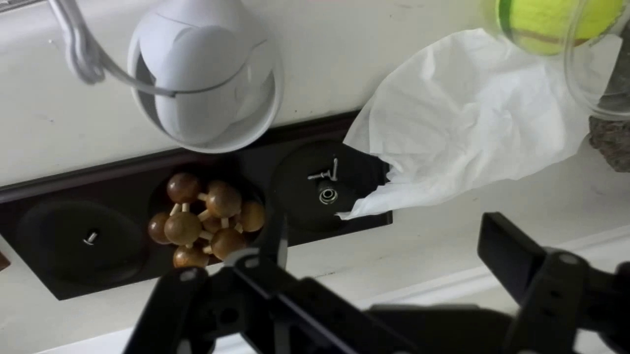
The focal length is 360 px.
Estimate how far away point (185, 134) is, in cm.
13.2
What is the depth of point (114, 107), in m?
0.242
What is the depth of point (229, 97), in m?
0.140
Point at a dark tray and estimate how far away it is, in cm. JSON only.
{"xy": [99, 198], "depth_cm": 26.5}
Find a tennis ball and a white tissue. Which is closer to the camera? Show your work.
Tennis ball: pixel (532, 20), depth ≈ 20.1 cm
White tissue: pixel (471, 118), depth ≈ 26.8 cm
Depths: 20.1 < 26.8
Answer: tennis ball
